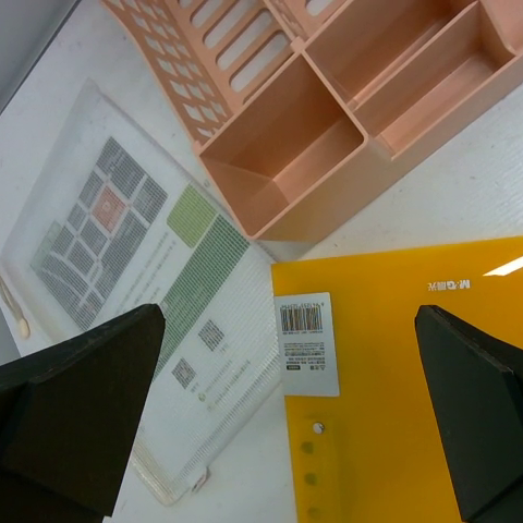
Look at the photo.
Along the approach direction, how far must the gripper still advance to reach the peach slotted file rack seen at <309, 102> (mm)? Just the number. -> 157
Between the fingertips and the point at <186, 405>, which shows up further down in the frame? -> the point at <186, 405>
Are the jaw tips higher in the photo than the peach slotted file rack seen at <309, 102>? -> no
